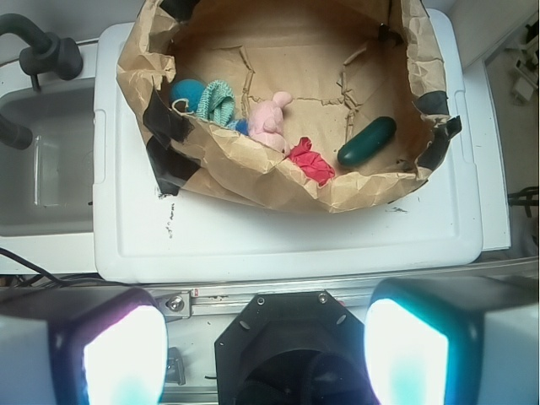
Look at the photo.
1. Suppose the plush is dragged straight away from the pickle. Which way does it move in the camera's view, right or left?
Left
2. If this photo were mirrored by mistake, on which side of the plush would the pickle appear, left or right?
Left
